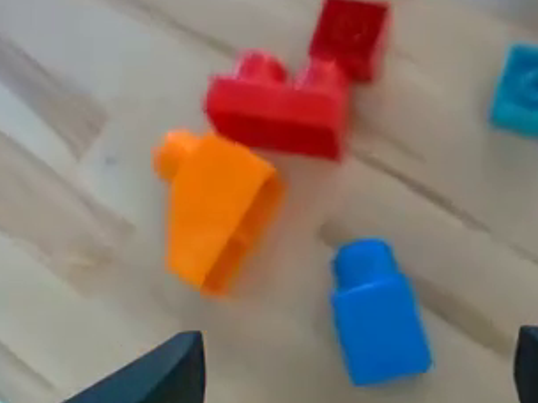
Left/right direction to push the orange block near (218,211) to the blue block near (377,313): right.
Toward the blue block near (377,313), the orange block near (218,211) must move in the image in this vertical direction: down.
